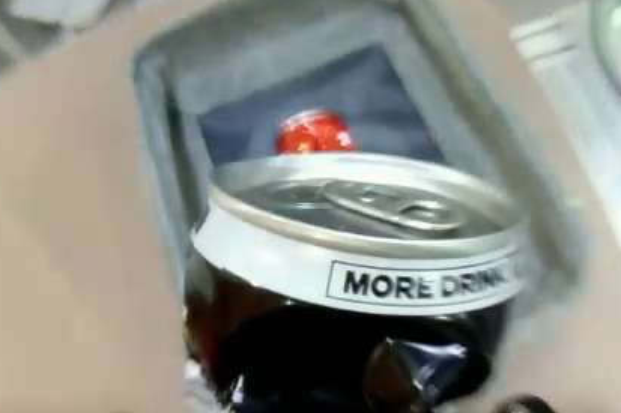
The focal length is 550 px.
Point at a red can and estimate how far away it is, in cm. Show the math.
Position in the image: (318, 131)
Endpoints: (281, 133), (348, 130)
Size in the image = sqrt((348 - 281)**2 + (133 - 130)**2) = 67 px
Physical size ~ 4.5 cm
Depth = focal length * physical size / size in the image = 550 * 4.5 / 67 = 36.9 cm
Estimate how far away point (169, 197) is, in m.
0.342
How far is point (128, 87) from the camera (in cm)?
47.6
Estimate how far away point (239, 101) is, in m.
0.426
